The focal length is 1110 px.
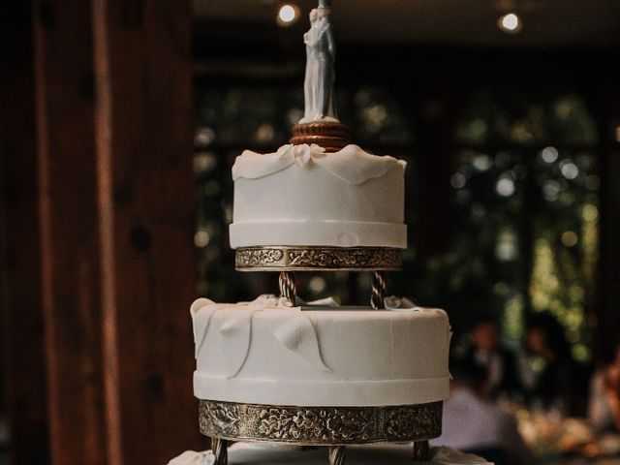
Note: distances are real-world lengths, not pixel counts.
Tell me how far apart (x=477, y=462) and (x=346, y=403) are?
507 millimetres

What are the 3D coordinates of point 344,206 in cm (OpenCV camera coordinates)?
(9, -7, 288)

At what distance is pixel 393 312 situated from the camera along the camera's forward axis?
2846mm

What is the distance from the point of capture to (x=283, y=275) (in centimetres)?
295

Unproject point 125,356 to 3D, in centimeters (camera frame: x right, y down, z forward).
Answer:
(-60, 40, 363)

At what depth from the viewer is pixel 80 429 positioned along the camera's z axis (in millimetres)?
5312

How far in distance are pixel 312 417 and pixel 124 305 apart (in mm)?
1099

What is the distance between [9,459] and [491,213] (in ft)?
17.3

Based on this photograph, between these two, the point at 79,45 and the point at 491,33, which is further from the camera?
the point at 491,33

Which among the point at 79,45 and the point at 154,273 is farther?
the point at 79,45

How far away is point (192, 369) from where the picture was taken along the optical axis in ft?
12.1

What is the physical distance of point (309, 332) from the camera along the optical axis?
107 inches

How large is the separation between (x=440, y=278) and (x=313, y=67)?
21.7 ft

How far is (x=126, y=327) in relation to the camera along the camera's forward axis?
143 inches

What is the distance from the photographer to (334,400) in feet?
8.99

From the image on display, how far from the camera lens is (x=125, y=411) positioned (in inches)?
143

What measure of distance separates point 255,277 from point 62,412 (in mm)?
5015

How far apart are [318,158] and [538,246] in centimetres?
827

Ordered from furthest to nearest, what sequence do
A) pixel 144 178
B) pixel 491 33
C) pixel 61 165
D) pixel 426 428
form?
pixel 491 33 > pixel 61 165 > pixel 144 178 > pixel 426 428

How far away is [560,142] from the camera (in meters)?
10.8

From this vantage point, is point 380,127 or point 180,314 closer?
point 180,314

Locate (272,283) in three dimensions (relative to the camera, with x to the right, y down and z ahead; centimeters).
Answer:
(-33, 45, 979)

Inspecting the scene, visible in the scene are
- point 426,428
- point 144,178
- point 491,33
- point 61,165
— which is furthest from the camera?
point 491,33
